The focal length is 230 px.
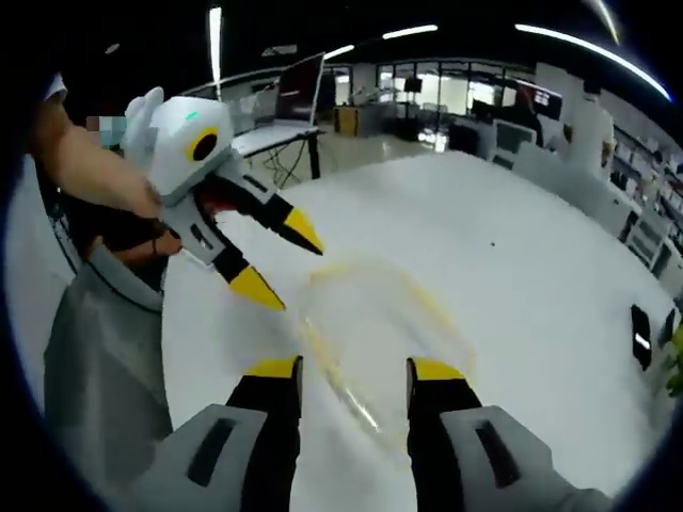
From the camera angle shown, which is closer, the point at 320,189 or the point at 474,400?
the point at 474,400

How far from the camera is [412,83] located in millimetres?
3471

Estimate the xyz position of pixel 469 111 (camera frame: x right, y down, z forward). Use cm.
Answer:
(255.0, -318.4, 359.8)

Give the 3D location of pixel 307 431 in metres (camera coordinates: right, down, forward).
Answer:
(-0.042, 0.169, 0.172)

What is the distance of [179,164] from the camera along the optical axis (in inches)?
4.47

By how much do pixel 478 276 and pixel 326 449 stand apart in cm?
31.3

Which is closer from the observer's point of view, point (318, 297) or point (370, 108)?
point (318, 297)

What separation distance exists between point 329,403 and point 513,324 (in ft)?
0.835

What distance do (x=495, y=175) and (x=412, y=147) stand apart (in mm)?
3693

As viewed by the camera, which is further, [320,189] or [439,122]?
[439,122]

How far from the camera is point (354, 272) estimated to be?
339 mm

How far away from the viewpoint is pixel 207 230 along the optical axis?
153 mm

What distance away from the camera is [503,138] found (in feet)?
4.844

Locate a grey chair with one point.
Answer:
(100,373)

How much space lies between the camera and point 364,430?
17.2cm

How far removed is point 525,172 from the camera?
0.702 metres

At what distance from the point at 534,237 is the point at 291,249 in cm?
51.7

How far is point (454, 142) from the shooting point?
12.007ft
